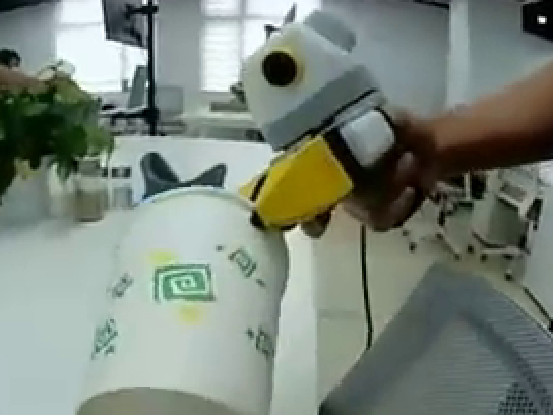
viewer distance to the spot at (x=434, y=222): 12.8 ft.
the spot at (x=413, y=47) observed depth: 17.7 ft.
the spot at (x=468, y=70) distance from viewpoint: 14.9 ft.
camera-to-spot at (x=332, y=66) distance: 0.8 ft.
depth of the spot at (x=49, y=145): 2.4 ft.
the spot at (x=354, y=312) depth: 7.5 ft.
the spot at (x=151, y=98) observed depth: 7.3 ft.
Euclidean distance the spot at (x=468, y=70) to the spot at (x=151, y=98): 12.8 ft.
